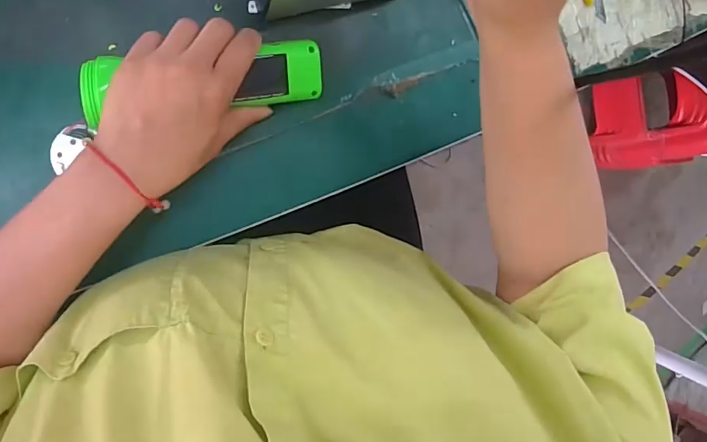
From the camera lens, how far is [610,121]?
44.51 inches

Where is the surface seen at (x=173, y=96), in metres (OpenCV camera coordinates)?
(-0.100, -0.070, 0.248)

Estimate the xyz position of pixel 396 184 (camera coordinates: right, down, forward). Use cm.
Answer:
(5.2, -4.2, 56.6)

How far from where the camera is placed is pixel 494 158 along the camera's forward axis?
27.3cm

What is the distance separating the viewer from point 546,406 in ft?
0.713

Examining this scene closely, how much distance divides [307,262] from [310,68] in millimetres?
130

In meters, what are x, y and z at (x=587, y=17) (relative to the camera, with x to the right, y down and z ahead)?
(0.247, -0.191, 0.407)

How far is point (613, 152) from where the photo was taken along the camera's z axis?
3.696 ft

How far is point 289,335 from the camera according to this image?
24.0 cm

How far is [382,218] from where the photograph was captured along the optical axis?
519 mm

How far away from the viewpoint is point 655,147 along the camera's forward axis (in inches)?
39.10

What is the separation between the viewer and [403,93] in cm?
36.3

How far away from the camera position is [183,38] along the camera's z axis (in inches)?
10.45
